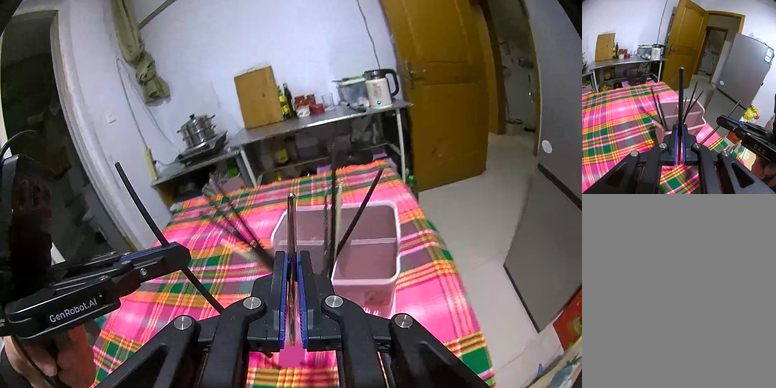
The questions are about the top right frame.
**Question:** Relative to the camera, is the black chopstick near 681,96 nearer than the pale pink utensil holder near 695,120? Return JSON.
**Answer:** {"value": true}

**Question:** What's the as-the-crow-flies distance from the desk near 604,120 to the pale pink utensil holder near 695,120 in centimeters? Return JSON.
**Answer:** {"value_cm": 38.9}

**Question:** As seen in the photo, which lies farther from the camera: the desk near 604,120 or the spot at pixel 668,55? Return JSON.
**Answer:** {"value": "spot at pixel 668,55"}

